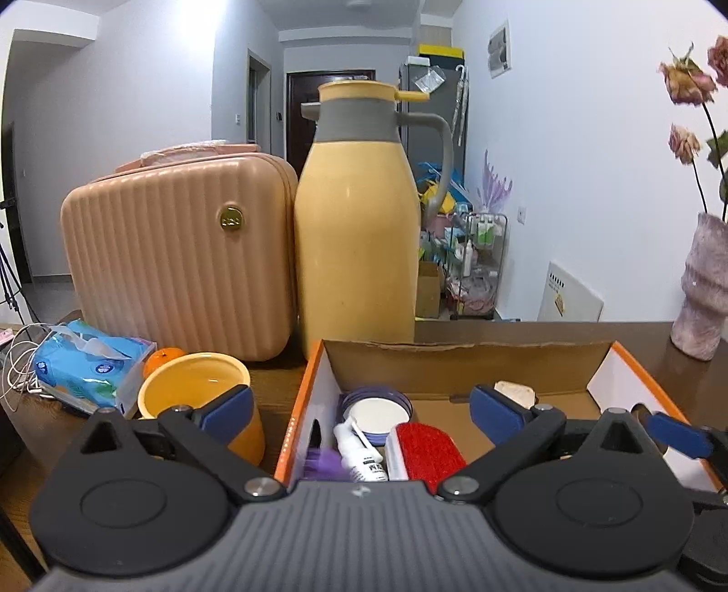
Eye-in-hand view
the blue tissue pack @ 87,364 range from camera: 25.8 cm.
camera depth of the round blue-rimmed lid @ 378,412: 31.1 cm.
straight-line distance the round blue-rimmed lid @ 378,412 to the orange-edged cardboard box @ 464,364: 9.7 cm.
